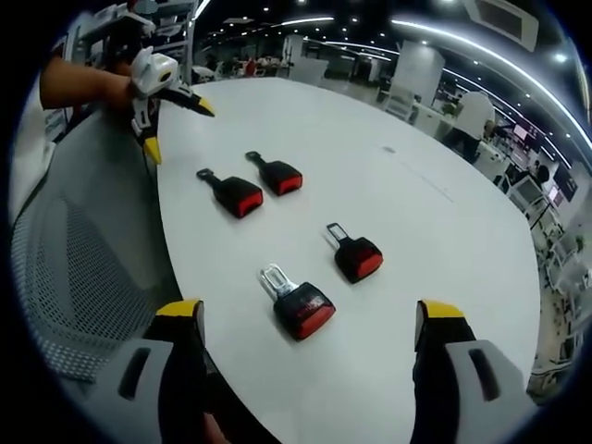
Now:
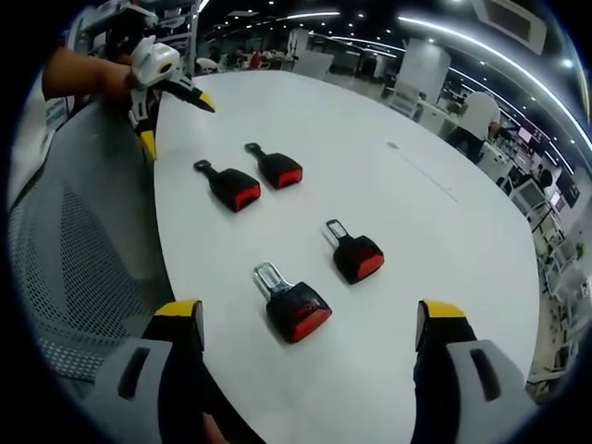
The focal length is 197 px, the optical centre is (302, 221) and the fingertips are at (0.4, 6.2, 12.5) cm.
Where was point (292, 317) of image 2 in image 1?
[298, 315]
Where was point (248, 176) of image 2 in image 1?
[250, 183]
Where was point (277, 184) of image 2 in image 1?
[278, 191]
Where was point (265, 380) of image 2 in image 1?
[274, 377]
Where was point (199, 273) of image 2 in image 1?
[206, 277]
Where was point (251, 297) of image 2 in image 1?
[258, 298]
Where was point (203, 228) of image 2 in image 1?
[209, 235]
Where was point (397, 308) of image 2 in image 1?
[396, 305]
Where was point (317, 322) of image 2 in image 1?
[322, 319]
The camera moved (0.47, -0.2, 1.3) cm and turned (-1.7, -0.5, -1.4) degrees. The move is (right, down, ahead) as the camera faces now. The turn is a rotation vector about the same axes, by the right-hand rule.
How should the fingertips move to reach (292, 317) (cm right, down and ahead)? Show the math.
Same point in image 1: (298, 315)
Lens distortion: small
Corrected for the turn = (298, 315) rotated by (1.7, 0.5, 1.4) degrees = (298, 308)
Shift in y = 308 − 317 = -9 px, too small to triangulate
Estimated depth ≈ 16.5 cm
Right of the camera ≈ -0.9 cm
Down from the camera ≈ 8.8 cm
Offset = (right, down, depth) − fingertips = (-0.9, 8.8, 16.5) − (0.4, 6.2, 12.5) = (-1.3, 2.6, 4.0) cm
Between the fingers? no
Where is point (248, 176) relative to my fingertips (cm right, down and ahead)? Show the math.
Same point in image 1: (250, 183)
Lens distortion: small
Corrected for the turn = (250, 183) rotated by (1.7, 0.5, 1.4) degrees = (253, 176)
Shift in x = 253 − 248 = 5 px, too small to triangulate
Estimated depth ≈ 28.1 cm
Right of the camera ≈ -8.0 cm
Down from the camera ≈ -6.8 cm
Offset = (right, down, depth) − fingertips = (-8.0, -6.8, 28.1) − (0.4, 6.2, 12.5) = (-8.4, -13.0, 15.6) cm
Between the fingers? no
